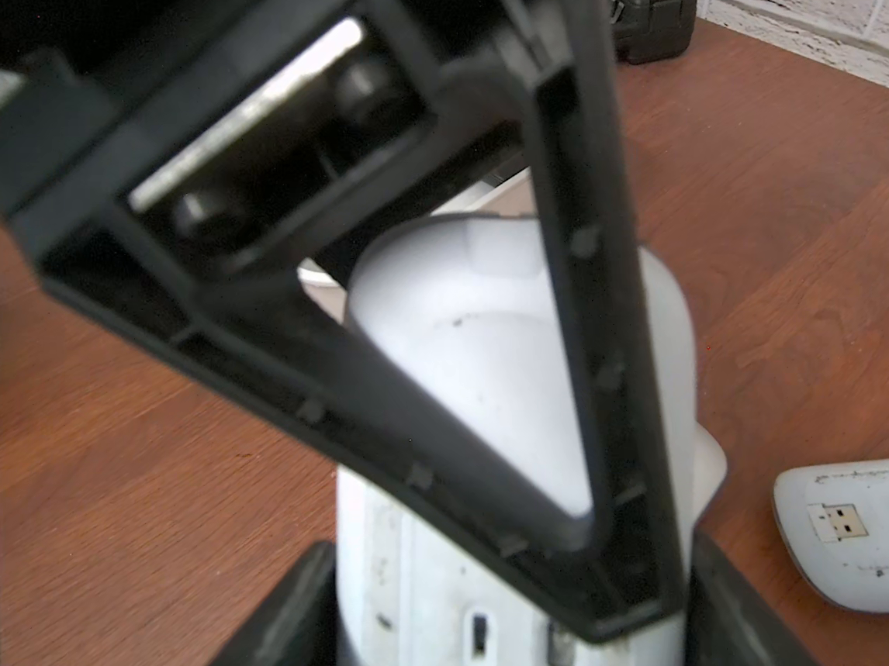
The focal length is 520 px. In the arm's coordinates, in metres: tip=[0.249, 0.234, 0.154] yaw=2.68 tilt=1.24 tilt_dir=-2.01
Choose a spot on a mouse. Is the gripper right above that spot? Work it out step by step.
Mouse: at (477, 377)
Spot straight below the gripper: (514, 569)
Error right in the image ≈ -0.004 m
Error up in the image ≈ 0.007 m
Image right, in the arm's axes = (cos(yaw), sin(yaw)) = (cos(2.68), sin(2.68)) = (-0.895, 0.445)
Image up, in the arm's axes = (-sin(yaw), cos(yaw)) = (-0.445, -0.895)
Move = error right * image right + error up * image up = -0.004 * (-0.895, 0.445) + 0.007 * (-0.445, -0.895) = (0.000, -0.008) m
New position = tip + move = (0.249, 0.234) + (0.000, -0.008) = (0.249, 0.226) m
Length of the move = sqrt(0.000^2 + (-0.008)^2) = 0.008 m
Lined up (within 0.02 m)? 0.008 < 0.02, so yes
